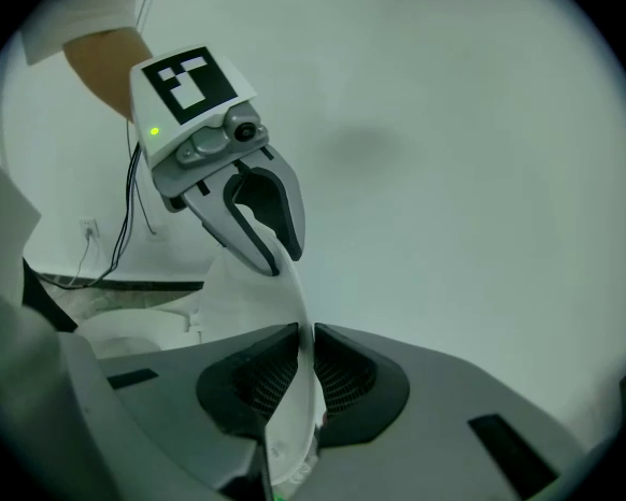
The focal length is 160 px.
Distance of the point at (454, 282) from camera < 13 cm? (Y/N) N
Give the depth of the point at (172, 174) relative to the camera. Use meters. 0.085
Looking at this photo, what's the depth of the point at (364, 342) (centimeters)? 8.1
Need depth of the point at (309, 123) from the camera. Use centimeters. 52.0
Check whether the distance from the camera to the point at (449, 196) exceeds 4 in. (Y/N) Y
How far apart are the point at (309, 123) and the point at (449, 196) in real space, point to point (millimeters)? 539
